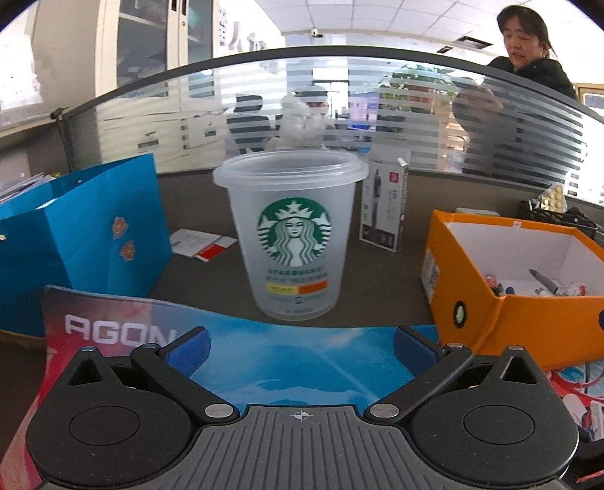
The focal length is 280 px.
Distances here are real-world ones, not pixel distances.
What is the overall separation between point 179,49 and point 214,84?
625 millimetres

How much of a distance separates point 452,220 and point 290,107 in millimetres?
320

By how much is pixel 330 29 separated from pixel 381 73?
4.481 metres

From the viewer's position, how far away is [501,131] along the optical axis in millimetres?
383

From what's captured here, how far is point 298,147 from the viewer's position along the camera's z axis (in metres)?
0.468

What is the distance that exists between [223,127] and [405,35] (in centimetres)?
468.4

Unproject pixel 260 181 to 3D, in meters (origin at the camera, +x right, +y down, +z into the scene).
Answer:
(-0.036, -0.067, 0.231)

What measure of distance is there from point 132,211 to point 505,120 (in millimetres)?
635

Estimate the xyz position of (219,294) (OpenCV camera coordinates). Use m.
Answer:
(-0.113, 0.046, 0.368)

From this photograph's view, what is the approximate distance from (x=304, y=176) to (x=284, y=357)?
0.567 feet

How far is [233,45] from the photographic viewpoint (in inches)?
76.78

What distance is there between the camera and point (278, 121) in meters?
0.449

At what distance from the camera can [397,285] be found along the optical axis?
14.78 inches

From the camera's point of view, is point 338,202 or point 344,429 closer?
point 344,429

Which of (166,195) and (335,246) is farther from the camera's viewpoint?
(166,195)

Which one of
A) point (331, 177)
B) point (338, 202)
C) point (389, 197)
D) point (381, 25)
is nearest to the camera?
point (331, 177)

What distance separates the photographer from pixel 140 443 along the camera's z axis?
0.142ft

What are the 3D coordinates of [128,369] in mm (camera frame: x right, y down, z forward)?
(-60, 37, 78)

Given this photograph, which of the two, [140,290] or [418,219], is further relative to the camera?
[418,219]

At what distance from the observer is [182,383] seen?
0.228ft

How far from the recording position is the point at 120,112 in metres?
0.464

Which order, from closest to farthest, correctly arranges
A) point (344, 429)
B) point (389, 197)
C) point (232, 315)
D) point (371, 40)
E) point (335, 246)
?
point (344, 429), point (335, 246), point (232, 315), point (389, 197), point (371, 40)

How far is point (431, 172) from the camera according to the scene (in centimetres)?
44.4
